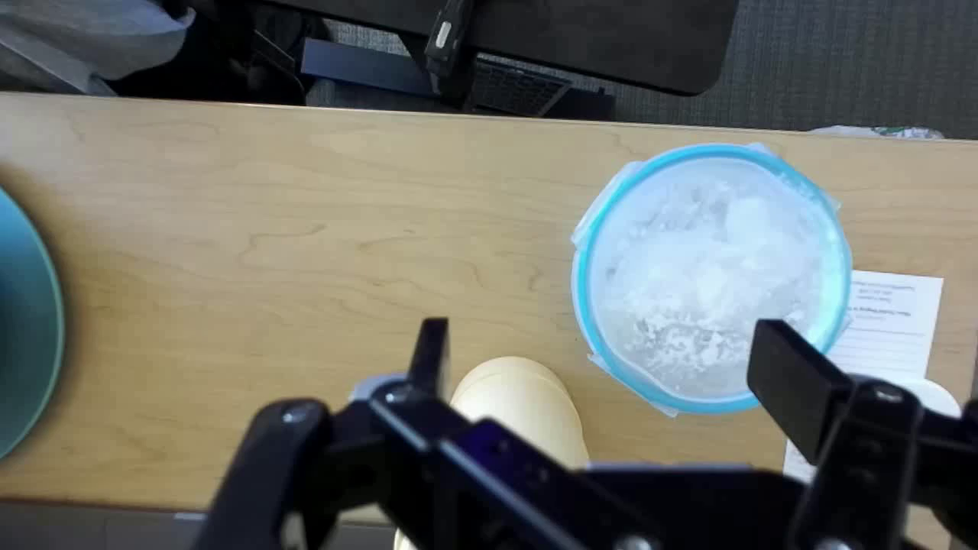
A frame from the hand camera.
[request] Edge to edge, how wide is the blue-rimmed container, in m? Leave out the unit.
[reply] 0.164
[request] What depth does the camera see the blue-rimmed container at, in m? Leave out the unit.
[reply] 0.343
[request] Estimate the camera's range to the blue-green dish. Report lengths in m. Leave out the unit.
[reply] 0.421
